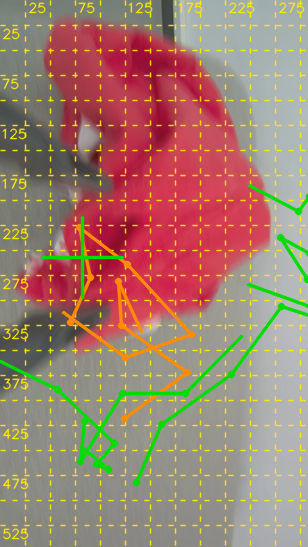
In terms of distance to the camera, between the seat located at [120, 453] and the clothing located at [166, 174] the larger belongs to the seat.
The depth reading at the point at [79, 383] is 0.228 m.
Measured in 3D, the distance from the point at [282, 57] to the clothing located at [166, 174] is 0.451 m.
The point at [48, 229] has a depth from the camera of 0.197 m.
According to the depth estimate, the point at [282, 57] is 0.415 m from the camera.
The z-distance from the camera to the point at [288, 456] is 0.533 m.
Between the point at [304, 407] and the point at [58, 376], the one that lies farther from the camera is the point at [304, 407].
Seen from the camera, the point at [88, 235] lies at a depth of 0.145 m.
